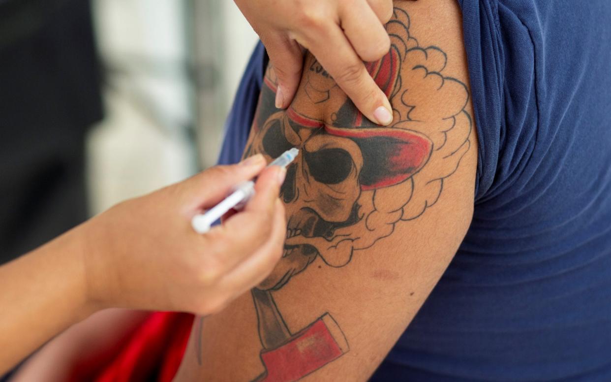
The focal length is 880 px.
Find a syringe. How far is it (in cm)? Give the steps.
Location: (236, 197)
Edges: (194, 229), (297, 149)
Size in the image = sqrt((297 - 194)^2 + (229 - 149)^2) = 130 px
Physical size: about 8.3 cm
Depth = focal length * physical size / size in the image = 880 * 8.3 / 130 = 56.2 cm
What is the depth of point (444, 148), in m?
0.635
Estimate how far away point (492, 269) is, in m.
0.730
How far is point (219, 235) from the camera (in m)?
0.545
